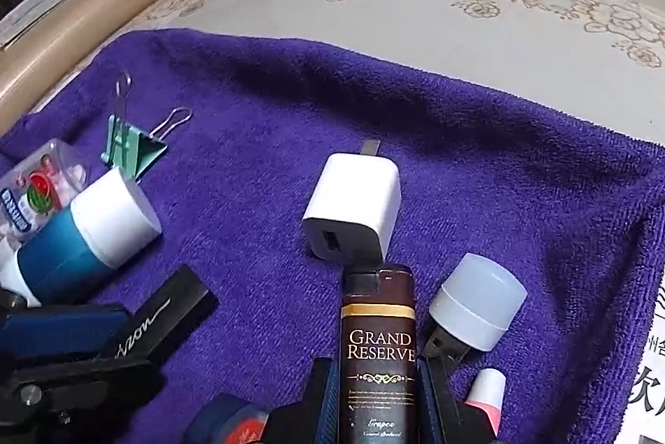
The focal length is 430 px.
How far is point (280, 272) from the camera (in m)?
0.152
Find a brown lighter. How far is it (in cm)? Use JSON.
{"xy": [378, 440], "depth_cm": 10.7}
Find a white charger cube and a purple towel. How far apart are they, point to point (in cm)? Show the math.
White charger cube: pixel (355, 200), depth ≈ 13.1 cm
Purple towel: pixel (577, 206), depth ≈ 13.7 cm
Difference in the image plane ≈ 7.6 cm
Depth difference = 13.7 − 13.1 = 0.6 cm
Total distance = √(difference in the image plane² + depth difference²) = √(7.6² + 0.6²) = 7.6 cm
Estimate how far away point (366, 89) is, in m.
0.165
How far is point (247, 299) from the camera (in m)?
0.148
